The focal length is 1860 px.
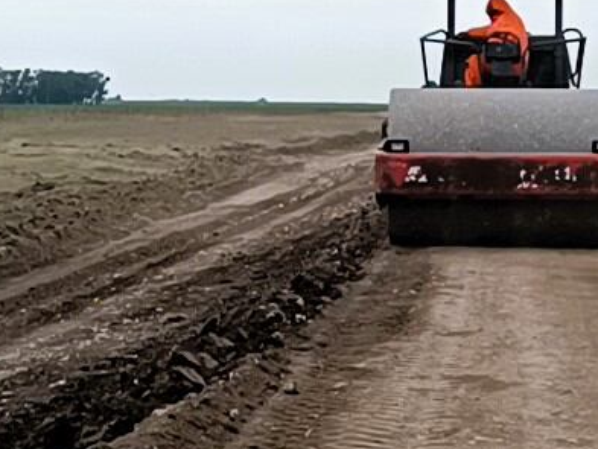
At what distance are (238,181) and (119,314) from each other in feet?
66.3

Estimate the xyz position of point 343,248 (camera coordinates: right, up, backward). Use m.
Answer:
(0.44, -0.24, -18.72)

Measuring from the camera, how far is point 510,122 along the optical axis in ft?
61.6

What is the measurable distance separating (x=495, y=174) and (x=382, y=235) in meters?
2.39

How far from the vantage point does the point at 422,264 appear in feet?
56.5

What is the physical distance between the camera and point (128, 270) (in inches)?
663

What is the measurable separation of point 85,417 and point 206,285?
6243 mm

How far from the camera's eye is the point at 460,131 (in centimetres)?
1889

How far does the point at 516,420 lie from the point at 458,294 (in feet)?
18.8

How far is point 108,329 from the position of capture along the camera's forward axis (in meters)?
12.7

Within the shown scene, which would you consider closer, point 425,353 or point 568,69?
point 425,353

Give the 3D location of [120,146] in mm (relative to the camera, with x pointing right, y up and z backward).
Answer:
(-4385, 1926, -46583)

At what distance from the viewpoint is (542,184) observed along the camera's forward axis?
18686 millimetres

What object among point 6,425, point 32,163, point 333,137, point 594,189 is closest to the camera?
point 6,425

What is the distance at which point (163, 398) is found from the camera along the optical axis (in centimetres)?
964

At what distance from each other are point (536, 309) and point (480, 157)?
18.1ft

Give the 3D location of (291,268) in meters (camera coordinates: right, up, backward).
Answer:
(-0.06, -0.39, -16.65)

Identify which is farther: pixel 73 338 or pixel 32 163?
pixel 32 163

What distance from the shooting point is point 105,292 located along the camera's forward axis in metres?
15.0

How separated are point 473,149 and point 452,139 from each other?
24 cm

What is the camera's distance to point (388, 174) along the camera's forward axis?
18875 millimetres

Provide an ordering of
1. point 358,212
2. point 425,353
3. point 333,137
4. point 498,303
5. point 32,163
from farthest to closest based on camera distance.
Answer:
1. point 333,137
2. point 32,163
3. point 358,212
4. point 498,303
5. point 425,353
